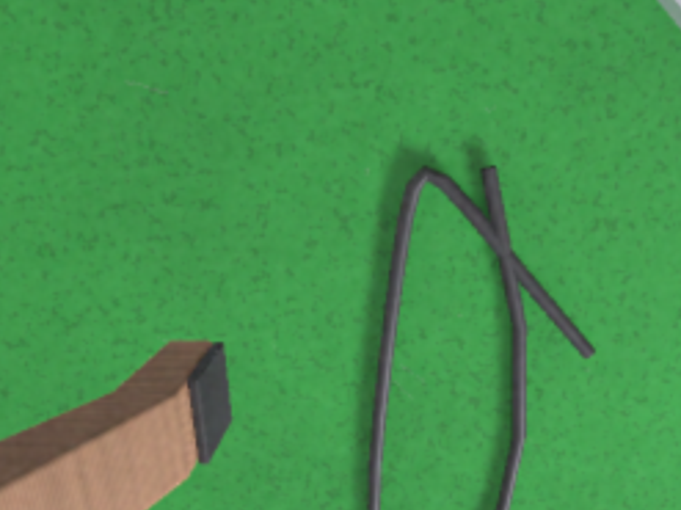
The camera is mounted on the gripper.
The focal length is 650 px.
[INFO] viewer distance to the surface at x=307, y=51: 19.2 cm.
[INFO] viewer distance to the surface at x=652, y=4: 17.7 cm.
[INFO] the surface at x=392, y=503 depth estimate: 23.3 cm.
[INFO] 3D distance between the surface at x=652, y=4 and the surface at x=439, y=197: 7.8 cm.
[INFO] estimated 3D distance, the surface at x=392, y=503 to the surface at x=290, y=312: 8.2 cm.
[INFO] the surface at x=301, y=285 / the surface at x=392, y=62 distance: 7.3 cm.
